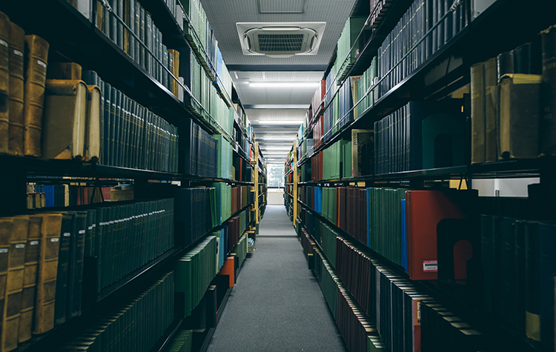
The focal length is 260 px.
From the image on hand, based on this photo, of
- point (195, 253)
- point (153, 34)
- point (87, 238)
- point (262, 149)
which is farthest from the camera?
point (262, 149)

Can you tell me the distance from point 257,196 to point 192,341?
4912mm

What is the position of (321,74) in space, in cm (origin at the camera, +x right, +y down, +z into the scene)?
(80, -188, 481)

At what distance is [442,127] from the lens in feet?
3.48

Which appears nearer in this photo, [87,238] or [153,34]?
[87,238]

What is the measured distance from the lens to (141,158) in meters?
1.09

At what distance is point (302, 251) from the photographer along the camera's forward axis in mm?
4547

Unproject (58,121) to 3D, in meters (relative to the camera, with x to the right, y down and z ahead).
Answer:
(-0.54, -0.13, 0.64)

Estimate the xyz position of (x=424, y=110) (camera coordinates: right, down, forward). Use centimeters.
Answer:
(61, -27, 109)

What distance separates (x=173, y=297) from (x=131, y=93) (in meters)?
1.11

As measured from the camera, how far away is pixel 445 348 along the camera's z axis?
814mm

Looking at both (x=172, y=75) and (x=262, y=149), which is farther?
(x=262, y=149)

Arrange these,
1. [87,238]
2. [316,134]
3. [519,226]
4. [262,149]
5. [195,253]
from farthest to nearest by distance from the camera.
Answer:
[262,149] → [316,134] → [195,253] → [87,238] → [519,226]

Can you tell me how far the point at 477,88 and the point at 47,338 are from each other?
1.27 metres

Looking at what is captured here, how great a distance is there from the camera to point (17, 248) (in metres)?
0.58

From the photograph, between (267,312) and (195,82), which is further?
(267,312)

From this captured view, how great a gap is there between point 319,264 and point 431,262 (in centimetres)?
217

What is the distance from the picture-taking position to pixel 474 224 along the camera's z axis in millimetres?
903

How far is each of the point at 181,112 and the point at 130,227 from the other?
913 millimetres

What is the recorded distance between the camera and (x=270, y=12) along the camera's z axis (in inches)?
129

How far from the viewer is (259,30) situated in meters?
2.72

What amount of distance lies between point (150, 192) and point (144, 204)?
1.56 ft

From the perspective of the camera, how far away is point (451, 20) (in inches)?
33.8
